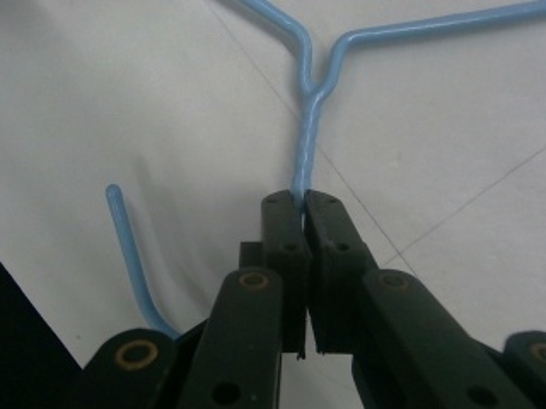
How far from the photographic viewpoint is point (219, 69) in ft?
0.393

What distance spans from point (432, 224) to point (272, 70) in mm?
71

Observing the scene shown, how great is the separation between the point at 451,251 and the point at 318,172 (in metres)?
0.049

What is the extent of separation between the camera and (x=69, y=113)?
0.398 feet

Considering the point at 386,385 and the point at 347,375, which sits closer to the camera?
the point at 386,385

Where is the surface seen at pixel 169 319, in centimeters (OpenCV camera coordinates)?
(-3.5, 3.9, 12.3)

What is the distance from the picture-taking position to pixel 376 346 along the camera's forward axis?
65mm

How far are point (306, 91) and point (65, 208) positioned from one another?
0.292 feet

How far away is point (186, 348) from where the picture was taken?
6.2 centimetres

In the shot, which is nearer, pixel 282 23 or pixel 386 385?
pixel 386 385

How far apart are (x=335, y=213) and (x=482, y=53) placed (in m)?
0.077

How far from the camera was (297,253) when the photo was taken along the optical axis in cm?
7.5

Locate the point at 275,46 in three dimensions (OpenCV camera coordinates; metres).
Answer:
(0.001, -0.051, 0.119)

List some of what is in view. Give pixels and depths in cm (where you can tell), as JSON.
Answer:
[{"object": "hook", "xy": [127, 256], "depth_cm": 12.2}, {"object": "wire", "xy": [306, 145]}]

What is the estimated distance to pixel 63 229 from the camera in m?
0.123

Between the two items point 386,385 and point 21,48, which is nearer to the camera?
point 386,385

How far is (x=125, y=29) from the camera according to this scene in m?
0.120

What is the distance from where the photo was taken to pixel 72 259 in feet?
0.404
